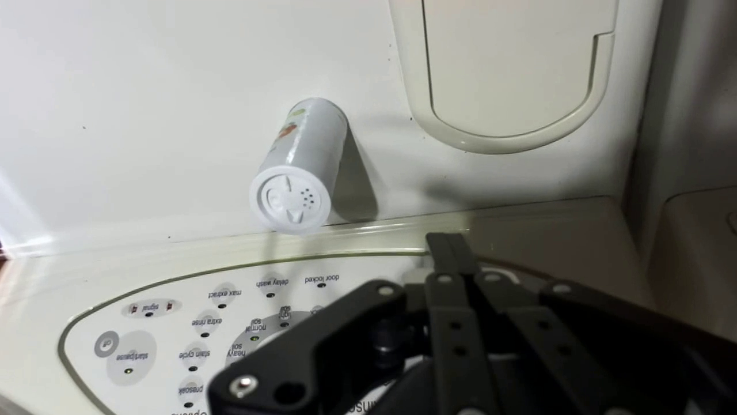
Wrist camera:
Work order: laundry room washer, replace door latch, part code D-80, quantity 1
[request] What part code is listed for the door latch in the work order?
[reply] D-80
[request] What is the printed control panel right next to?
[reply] It is next to the flat white surface that a white cylindrical container is resting on.
[request] how far away is the panel @ (190, 305) from the camera in this shot
Report lengths in cm.
[reply] ~30.8 cm
[request] Hey, which is nearer the camera, the spot at pixel (267, 249) or the spot at pixel (100, 47)?
[reply] the spot at pixel (100, 47)
[request] Guess how far the white shaker can @ (311, 144) is from the lens. Report lengths in cm.
[reply] ~21.9 cm
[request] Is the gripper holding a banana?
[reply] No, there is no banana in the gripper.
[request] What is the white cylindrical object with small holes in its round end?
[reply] It is a shaker container.
